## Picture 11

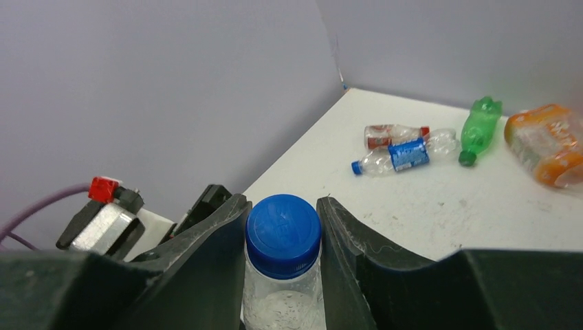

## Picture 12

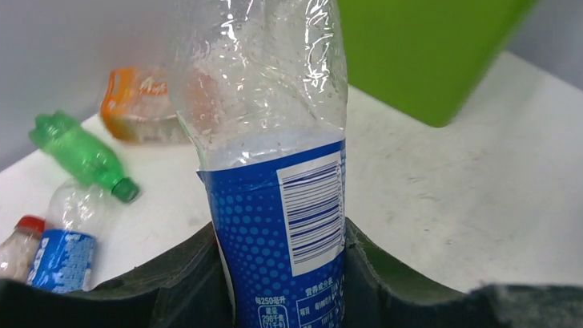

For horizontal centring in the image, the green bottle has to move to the right.
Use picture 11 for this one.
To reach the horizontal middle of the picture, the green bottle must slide left.
